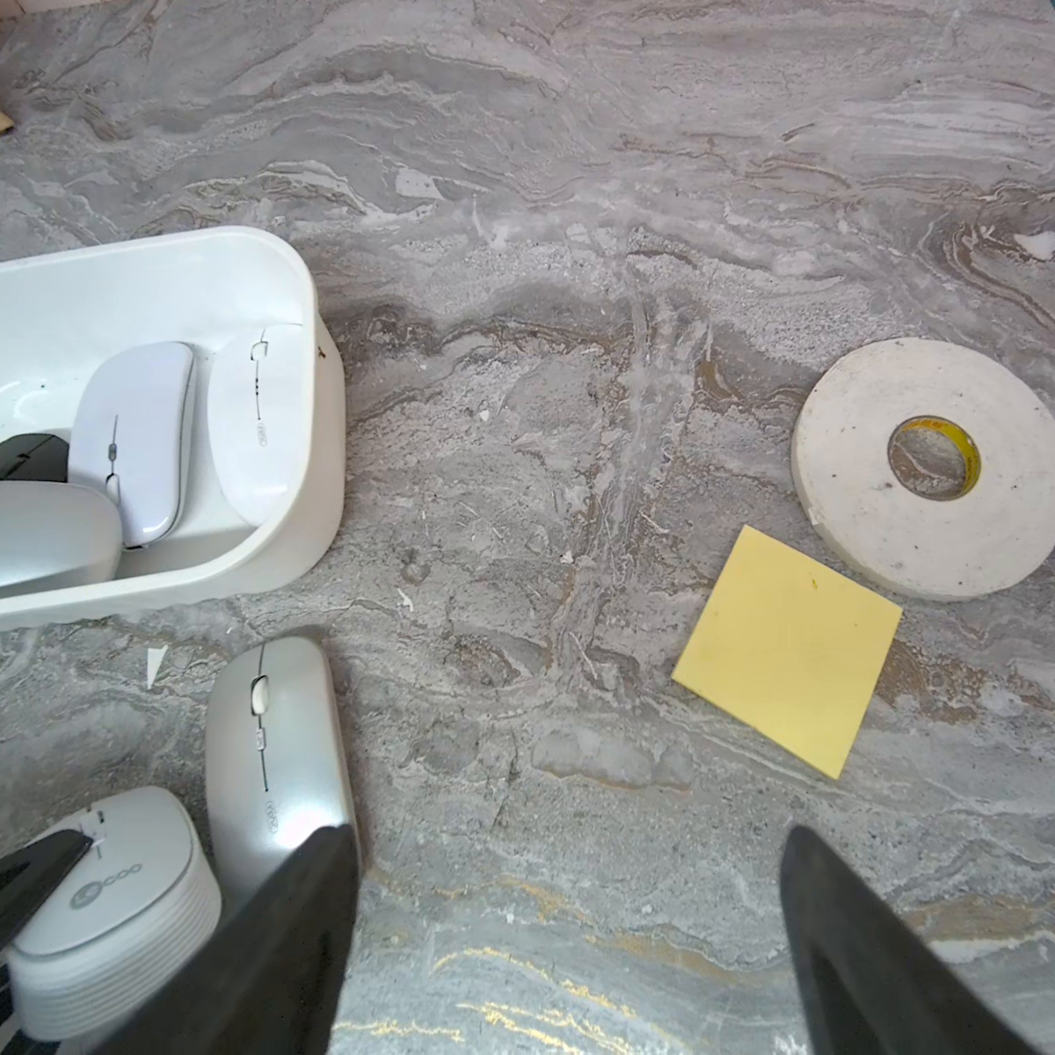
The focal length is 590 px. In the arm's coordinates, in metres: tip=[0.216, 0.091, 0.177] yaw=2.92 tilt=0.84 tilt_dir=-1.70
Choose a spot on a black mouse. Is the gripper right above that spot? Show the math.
Black mouse: at (11, 458)
Going straight down, the gripper lands at: (611, 800)
Error right in the image ≈ -0.303 m
Error up in the image ≈ 0.146 m
Image right, in the arm's axes = (cos(yaw), sin(yaw)) = (cos(2.92), sin(2.92)) = (-0.976, 0.220)
Image up, in the arm's axes = (-sin(yaw), cos(yaw)) = (-0.220, -0.976)
Move = error right × image right + error up × image up = -0.303 × (-0.976, 0.220) + 0.146 × (-0.220, -0.976) = (0.264, -0.209) m
Goal = tip + move = (0.216, 0.091) + (0.264, -0.209) = (0.480, -0.118) m
Length of the move = √(0.264² + (-0.209)²) = 0.337 m
Lined up (within 0.02 m)? 0.337 ≥ 0.02, so no
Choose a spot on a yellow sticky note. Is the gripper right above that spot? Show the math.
Yellow sticky note: at (790, 649)
Going straight down, the gripper lands at: (611, 800)
Error right in the image ≈ 0.079 m
Error up in the image ≈ 0.058 m
Image right, in the arm's axes = (cos(yaw), sin(yaw)) = (cos(2.92), sin(2.92)) = (-0.976, 0.220)
Image up, in the arm's axes = (-sin(yaw), cos(yaw)) = (-0.220, -0.976)
Move = error right × image right + error up × image up = 0.079 × (-0.976, 0.220) + 0.058 × (-0.220, -0.976) = (-0.090, -0.039) m
Goal = tip + move = (0.216, 0.091) + (-0.090, -0.039) = (0.126, 0.052) m
Length of the move = √((-0.090)² + (-0.039)²) = 0.098 m
Lined up (within 0.02 m)? 0.098 ≥ 0.02, so no
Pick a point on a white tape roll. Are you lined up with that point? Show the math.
White tape roll: at (937, 548)
Going straight down, the gripper lands at: (611, 800)
Error right in the image ≈ 0.150 m
Error up in the image ≈ 0.100 m
Image right, in the arm's axes = (cos(yaw), sin(yaw)) = (cos(2.92), sin(2.92)) = (-0.976, 0.220)
Image up, in the arm's axes = (-sin(yaw), cos(yaw)) = (-0.220, -0.976)
Move = error right × image right + error up × image up = 0.150 × (-0.976, 0.220) + 0.100 × (-0.220, -0.976) = (-0.168, -0.065) m
Goal = tip + move = (0.216, 0.091) + (-0.168, -0.065) = (0.048, 0.026) m
Length of the move = √((-0.168)² + (-0.065)²) = 0.180 m
Lined up (within 0.02 m)? 0.180 ≥ 0.02, so no
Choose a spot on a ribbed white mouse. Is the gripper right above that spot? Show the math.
Ribbed white mouse: at (122, 905)
Going straight down, the gripper lands at: (611, 800)
Error right in the image ≈ -0.160 m
Error up in the image ≈ -0.029 m
Image right, in the arm's axes = (cos(yaw), sin(yaw)) = (cos(2.92), sin(2.92)) = (-0.976, 0.220)
Image up, in the arm's axes = (-sin(yaw), cos(yaw)) = (-0.220, -0.976)
Move = error right × image right + error up × image up = -0.160 × (-0.976, 0.220) + (-0.029) × (-0.220, -0.976) = (0.163, -0.007) m
Goal = tip + move = (0.216, 0.091) + (0.163, -0.007) = (0.379, 0.084) m
Length of the move = √(0.163² + (-0.007)²) = 0.163 m
Lined up (within 0.02 m)? 0.163 ≥ 0.02, so no
